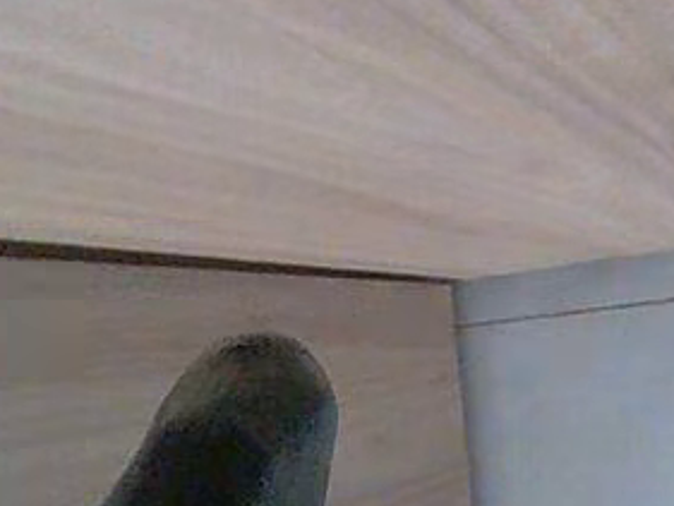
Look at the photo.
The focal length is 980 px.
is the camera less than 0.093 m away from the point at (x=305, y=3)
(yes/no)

no

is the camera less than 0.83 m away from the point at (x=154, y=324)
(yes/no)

yes

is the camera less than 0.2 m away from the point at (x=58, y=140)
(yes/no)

no

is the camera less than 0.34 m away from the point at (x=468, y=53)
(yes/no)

yes

